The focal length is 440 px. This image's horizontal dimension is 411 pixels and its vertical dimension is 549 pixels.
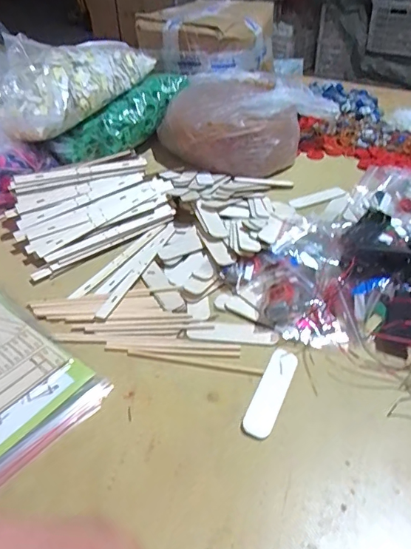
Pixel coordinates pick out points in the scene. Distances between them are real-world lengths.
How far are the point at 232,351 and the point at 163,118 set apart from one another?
52.7 cm

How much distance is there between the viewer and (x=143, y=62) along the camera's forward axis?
846 mm

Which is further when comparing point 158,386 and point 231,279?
point 231,279

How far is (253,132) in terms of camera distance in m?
0.735

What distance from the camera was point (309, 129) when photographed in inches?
34.79

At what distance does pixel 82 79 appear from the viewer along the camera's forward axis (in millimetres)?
724

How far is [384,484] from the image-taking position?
1.206ft

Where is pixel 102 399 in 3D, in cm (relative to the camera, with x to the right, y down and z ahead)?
(-10.3, 12.5, 43.5)

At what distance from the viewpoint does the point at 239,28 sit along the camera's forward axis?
3.134 ft

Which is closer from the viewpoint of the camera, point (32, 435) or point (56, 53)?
point (32, 435)

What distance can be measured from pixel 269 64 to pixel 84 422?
0.988 m

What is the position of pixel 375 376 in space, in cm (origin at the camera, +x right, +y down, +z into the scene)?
(17.6, 10.5, 45.0)

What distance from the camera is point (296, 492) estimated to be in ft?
1.191

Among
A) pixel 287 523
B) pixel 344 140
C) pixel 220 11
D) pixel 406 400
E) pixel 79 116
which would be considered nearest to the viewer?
pixel 287 523

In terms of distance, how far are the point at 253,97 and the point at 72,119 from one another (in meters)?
0.315

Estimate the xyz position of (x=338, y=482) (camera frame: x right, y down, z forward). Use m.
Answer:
(0.114, 0.176, 0.370)

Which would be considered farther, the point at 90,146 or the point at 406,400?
the point at 90,146

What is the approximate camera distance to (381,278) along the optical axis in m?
0.495

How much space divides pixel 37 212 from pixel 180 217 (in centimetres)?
20.9

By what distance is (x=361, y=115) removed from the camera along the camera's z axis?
2.882 feet

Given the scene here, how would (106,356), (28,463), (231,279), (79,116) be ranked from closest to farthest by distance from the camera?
(28,463) < (106,356) < (231,279) < (79,116)

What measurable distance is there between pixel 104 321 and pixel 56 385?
3.82 inches

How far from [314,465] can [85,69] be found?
696 millimetres
